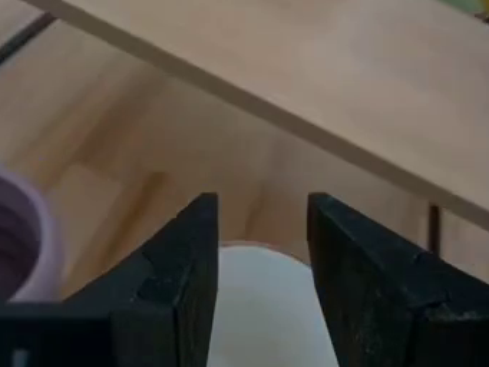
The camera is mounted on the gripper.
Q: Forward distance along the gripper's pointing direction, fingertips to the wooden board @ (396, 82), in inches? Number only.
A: 6.4
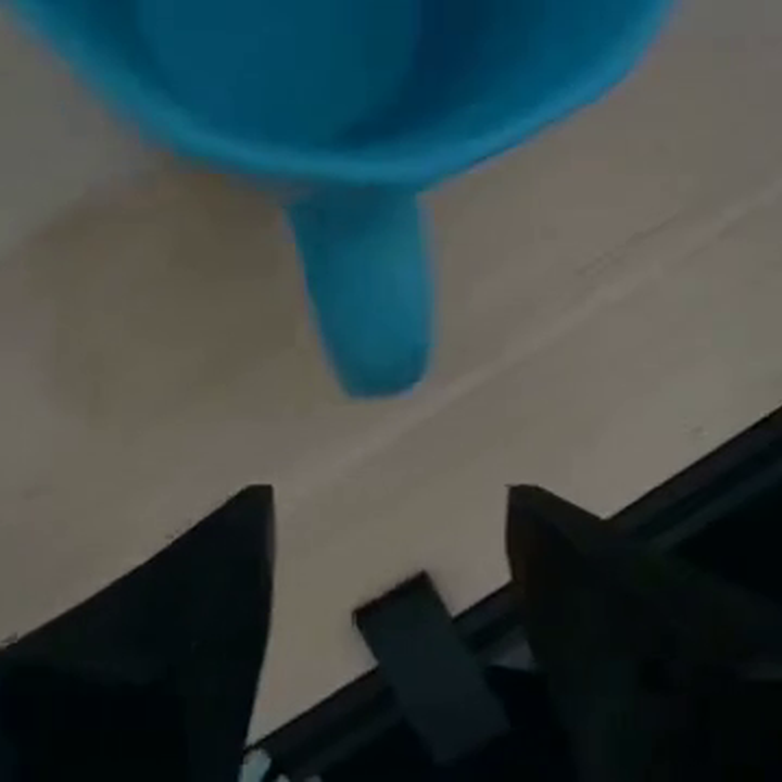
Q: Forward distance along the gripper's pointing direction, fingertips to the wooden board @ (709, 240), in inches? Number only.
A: 4.3
